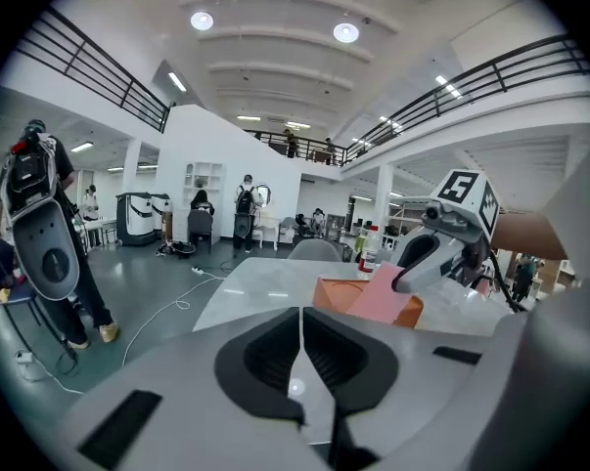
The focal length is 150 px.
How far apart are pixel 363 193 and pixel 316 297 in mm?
5987

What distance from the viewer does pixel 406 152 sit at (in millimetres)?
2230

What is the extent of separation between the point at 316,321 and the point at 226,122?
14.273 ft

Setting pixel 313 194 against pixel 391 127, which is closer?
pixel 391 127

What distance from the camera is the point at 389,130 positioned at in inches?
111.46

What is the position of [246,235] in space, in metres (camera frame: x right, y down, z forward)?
(-0.990, -0.011, 2.919)

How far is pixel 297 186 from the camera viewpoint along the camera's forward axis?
11.907 feet

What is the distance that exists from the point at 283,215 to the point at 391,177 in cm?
273.4

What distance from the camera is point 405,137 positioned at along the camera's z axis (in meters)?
2.12

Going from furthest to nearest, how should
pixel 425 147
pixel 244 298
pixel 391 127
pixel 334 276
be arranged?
pixel 391 127 → pixel 425 147 → pixel 334 276 → pixel 244 298

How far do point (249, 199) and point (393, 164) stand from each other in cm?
321.5

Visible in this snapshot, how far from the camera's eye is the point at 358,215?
535.6 cm

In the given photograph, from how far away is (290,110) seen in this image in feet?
17.65

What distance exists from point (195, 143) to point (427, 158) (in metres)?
5.33

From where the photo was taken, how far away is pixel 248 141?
314.1cm

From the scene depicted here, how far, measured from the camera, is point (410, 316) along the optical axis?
270mm

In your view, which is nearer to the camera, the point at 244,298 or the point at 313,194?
the point at 244,298

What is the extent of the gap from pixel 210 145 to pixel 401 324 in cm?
425.1

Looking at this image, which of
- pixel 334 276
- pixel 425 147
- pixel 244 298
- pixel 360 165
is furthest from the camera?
pixel 360 165

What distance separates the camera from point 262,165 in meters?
3.34

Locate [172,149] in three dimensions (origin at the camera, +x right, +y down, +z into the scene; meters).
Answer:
(-3.063, -2.140, 2.791)

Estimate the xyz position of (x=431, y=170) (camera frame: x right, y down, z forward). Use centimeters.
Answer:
(351.8, -170.9, 282.4)

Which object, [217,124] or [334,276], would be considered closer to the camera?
[334,276]
